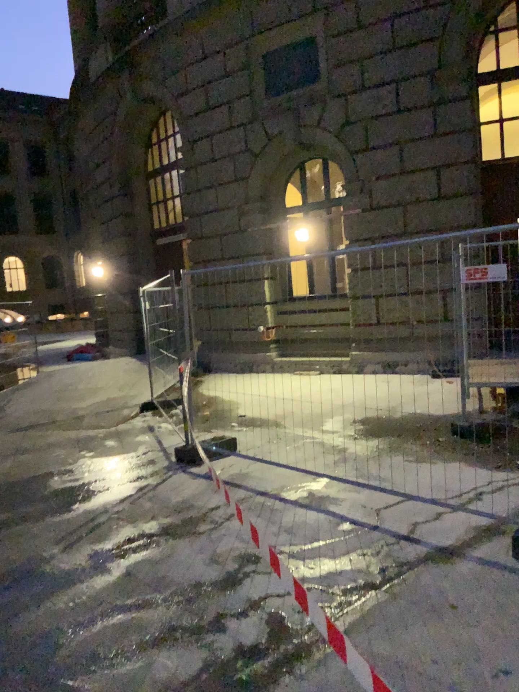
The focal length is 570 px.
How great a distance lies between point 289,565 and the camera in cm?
346

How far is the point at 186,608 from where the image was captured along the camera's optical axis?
3076 mm

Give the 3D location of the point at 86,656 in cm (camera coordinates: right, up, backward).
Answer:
(-81, -150, -270)

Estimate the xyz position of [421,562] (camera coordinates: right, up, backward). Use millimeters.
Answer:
(966, -1324, -3398)

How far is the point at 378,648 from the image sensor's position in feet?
8.43

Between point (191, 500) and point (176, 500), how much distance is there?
0.13 meters

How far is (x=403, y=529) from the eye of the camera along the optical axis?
3.86m

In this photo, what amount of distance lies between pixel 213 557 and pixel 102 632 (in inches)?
36.1

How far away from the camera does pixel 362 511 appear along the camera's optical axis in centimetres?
423

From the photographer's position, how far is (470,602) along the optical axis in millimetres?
2932

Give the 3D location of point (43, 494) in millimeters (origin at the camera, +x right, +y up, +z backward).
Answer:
(-1860, -1351, -4969)

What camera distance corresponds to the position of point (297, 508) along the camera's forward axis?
435cm

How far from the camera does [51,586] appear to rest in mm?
3391

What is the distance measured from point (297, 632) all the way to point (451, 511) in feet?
5.97

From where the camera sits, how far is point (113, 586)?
3.36m
